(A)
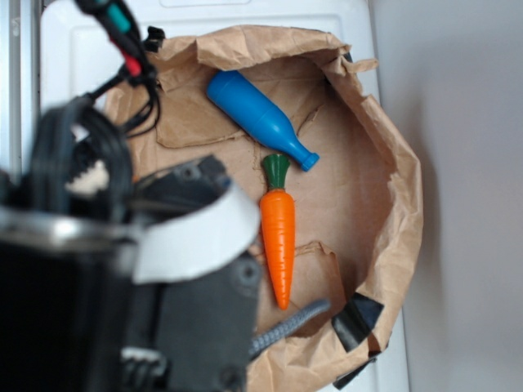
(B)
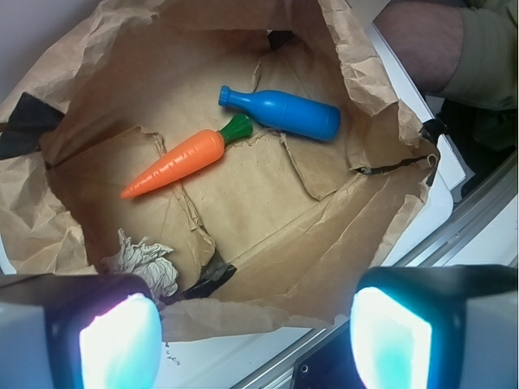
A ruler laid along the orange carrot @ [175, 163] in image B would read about 12.2cm.
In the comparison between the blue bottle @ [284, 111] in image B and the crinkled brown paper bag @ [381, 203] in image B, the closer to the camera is the crinkled brown paper bag.
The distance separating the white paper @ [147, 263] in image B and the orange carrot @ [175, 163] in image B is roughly 8.3cm.
